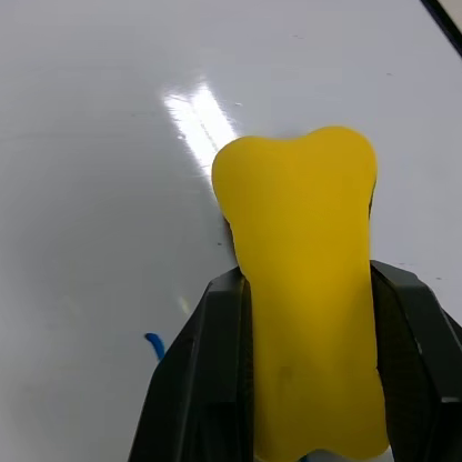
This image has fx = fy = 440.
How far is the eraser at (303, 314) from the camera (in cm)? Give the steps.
Actual span ~ 6.5 cm
Edges: (292, 139), (313, 451)
Span in the image = sqrt((313 - 292)**2 + (451 - 139)**2) = 313 px
Depth = focal length * actual span / span in the image = 440 * 6.5 / 313 = 9.1 cm
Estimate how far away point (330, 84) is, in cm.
13.0
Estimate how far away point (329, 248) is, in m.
0.091
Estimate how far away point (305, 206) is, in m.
0.094
